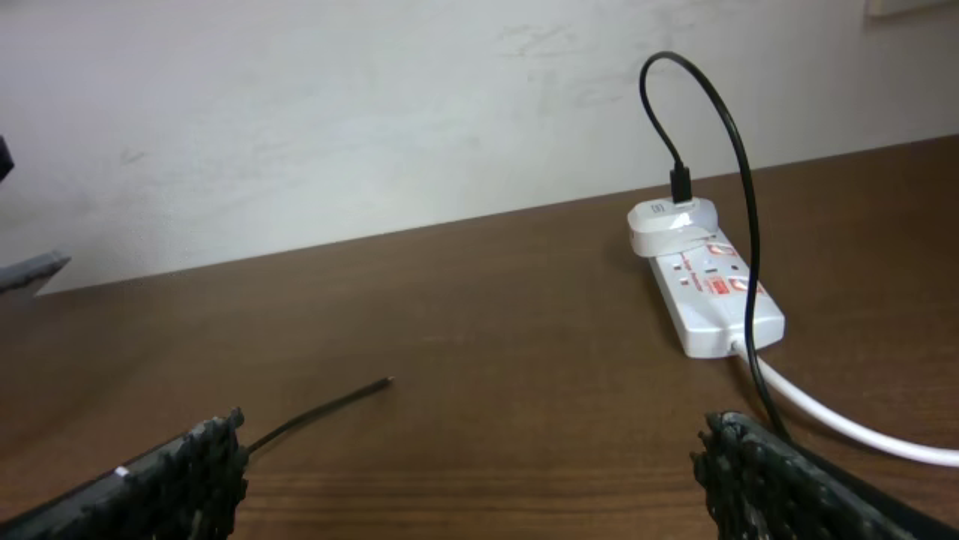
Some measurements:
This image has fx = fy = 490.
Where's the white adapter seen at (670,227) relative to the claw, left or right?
right
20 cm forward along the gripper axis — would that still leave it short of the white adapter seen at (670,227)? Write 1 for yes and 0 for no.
1
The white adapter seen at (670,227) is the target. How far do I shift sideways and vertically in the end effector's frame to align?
right: 15.6 cm, then down: 6.2 cm
